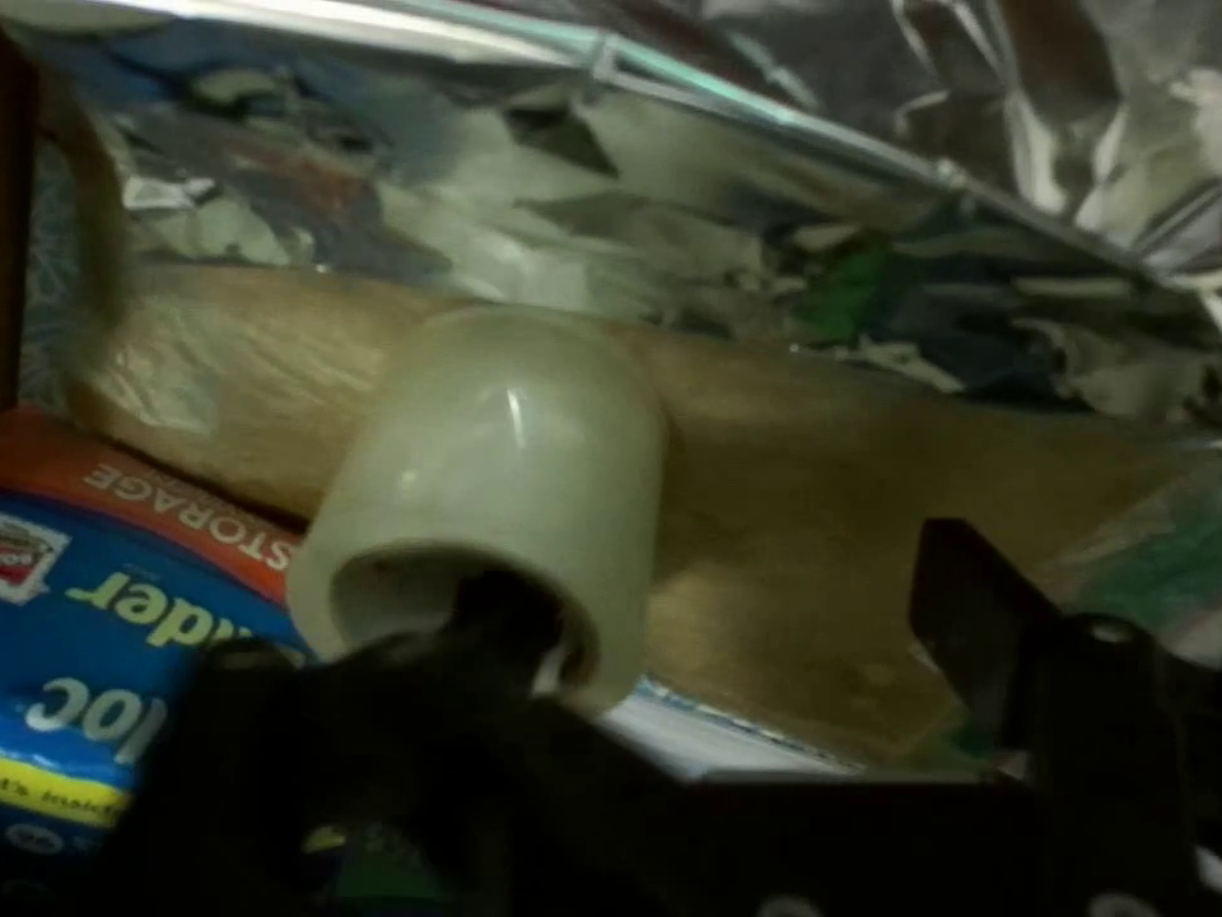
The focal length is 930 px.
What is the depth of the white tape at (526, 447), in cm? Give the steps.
Actual span ≈ 5.0 cm
Edges: (341, 466), (655, 529)
Span in pixels = √((655 − 341)² + (529 − 466)²) = 320 px
Distance from the camera = focal length × actual span / span in pixels = 930 × 5.0 / 320 = 14.5 cm
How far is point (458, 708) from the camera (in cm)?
11.2
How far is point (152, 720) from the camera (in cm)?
16.5
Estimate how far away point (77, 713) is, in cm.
16.0
